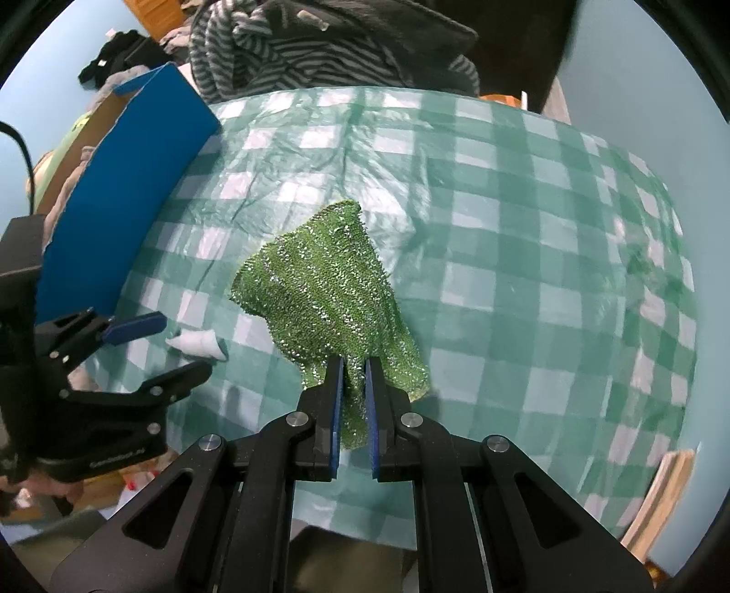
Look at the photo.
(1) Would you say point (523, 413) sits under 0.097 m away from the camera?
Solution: nope
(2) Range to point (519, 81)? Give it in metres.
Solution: around 0.620 m
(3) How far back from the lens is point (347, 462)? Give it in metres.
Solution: around 0.161 m
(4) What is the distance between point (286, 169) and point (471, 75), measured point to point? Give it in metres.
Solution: around 0.355 m
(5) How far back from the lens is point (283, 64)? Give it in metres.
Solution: around 0.385 m
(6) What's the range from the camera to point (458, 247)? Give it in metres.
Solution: around 0.181 m
